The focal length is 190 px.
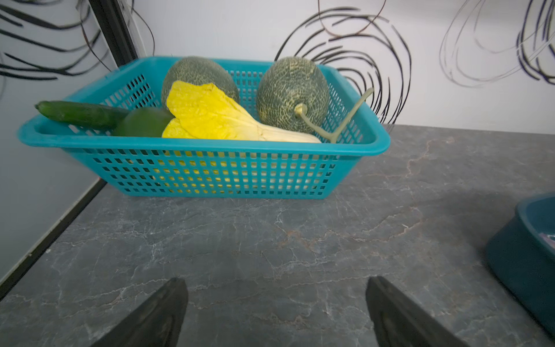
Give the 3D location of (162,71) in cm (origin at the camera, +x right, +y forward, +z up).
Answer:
(-20.6, 35.3, 17.7)

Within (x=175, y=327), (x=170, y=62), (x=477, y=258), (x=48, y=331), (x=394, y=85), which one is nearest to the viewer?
(x=175, y=327)

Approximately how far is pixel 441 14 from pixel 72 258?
0.65 m

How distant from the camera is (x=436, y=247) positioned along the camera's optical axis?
9.13 inches

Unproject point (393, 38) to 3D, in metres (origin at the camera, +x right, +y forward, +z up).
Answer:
(0.230, 0.378, 0.251)

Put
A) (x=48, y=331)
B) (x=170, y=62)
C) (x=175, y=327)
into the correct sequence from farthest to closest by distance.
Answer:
(x=170, y=62) → (x=48, y=331) → (x=175, y=327)

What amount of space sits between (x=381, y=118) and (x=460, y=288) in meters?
0.36

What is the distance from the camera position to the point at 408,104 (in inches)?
17.64

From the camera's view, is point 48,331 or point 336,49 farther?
point 336,49

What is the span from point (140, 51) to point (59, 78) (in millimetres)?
161

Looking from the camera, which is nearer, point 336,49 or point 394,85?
point 336,49

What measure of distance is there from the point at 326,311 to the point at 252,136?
0.593 feet

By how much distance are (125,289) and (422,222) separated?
34.7cm

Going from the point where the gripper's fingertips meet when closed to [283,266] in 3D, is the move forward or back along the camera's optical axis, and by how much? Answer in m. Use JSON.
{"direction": "forward", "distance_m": 0.109}

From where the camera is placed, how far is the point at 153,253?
209 millimetres

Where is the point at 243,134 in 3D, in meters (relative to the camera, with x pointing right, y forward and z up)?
(-0.036, 0.221, 0.044)

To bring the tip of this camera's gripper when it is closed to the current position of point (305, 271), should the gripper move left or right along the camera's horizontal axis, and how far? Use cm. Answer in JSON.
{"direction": "right", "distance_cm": 3.2}

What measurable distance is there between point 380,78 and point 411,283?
15.08 inches

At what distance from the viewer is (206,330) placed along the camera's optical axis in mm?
165

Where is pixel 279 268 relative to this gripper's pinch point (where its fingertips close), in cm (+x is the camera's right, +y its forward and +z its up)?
(0.4, 10.8, -4.1)

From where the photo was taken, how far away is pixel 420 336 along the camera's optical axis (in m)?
0.06

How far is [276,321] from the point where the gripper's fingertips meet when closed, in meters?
0.10

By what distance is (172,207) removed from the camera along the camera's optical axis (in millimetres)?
251

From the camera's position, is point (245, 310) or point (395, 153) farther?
point (395, 153)

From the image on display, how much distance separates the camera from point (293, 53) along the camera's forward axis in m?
0.40

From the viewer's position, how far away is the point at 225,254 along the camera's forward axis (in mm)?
212

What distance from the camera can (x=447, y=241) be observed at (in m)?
0.24
